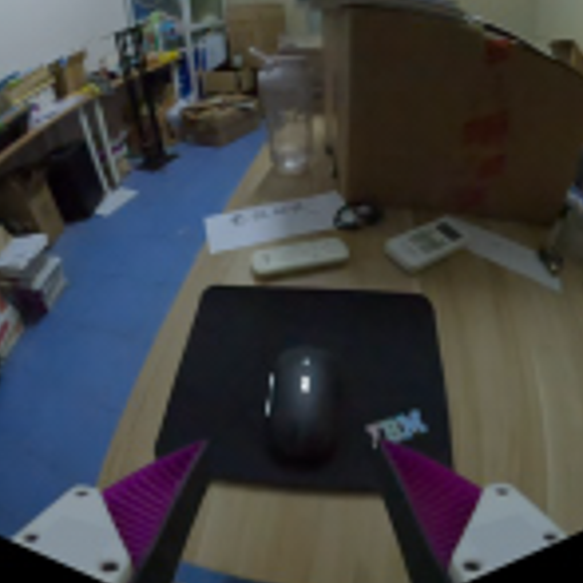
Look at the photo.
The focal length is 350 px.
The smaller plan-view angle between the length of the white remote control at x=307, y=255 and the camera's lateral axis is 13°.
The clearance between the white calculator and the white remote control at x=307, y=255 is 5cm.
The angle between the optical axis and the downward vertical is 44°.
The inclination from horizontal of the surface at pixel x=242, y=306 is 2°.
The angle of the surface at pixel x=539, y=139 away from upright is 2°.
